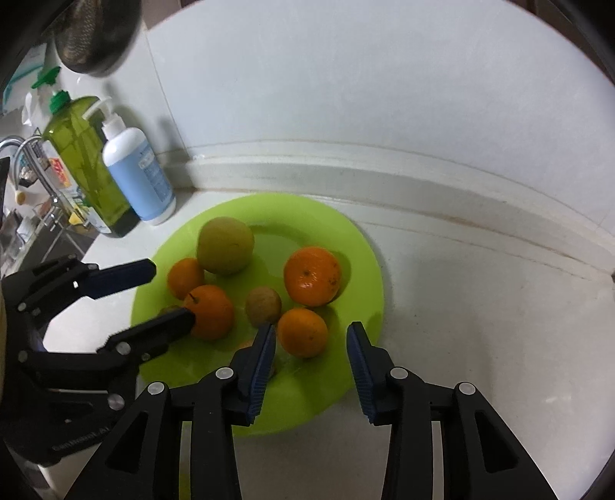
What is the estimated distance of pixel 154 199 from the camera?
0.239 m

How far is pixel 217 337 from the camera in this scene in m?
0.157

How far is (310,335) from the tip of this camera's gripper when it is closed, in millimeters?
12

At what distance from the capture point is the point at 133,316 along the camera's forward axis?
0.169 metres

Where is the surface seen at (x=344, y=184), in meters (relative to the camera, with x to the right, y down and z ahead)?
(0.035, -0.084, 0.238)

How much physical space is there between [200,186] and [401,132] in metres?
0.266

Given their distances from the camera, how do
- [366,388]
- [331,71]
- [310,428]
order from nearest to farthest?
[366,388] < [310,428] < [331,71]

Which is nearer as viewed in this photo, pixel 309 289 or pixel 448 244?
pixel 309 289

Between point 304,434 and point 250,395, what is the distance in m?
0.092

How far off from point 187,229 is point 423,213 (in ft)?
0.829

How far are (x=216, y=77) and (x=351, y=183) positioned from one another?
187mm

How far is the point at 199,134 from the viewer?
0.790 feet

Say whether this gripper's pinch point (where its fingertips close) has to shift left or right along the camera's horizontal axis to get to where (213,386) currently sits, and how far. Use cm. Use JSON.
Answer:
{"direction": "left", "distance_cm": 3.4}

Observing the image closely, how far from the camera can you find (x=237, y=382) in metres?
0.075

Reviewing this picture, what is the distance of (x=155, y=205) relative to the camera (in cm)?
24.6

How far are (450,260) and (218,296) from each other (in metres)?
0.202

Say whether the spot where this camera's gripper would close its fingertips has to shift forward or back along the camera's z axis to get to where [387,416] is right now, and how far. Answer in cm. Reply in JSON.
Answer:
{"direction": "back", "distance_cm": 6.7}

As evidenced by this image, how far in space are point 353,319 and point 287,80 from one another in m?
0.213

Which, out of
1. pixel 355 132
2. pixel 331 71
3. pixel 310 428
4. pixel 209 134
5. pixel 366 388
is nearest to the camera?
pixel 366 388

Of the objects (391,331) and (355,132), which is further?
(355,132)

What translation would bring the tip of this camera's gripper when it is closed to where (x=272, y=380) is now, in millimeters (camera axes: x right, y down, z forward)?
(-27, 41, 14)

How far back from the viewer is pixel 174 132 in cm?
24.1

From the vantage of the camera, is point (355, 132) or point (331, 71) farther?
point (355, 132)

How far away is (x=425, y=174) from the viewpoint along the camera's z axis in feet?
0.660

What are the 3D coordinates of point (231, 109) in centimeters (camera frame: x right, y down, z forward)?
(-8.6, -16.8, 20.5)

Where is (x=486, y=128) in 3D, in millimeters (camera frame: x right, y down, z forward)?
(158, -123, 144)

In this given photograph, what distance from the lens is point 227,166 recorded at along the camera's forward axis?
25.8cm
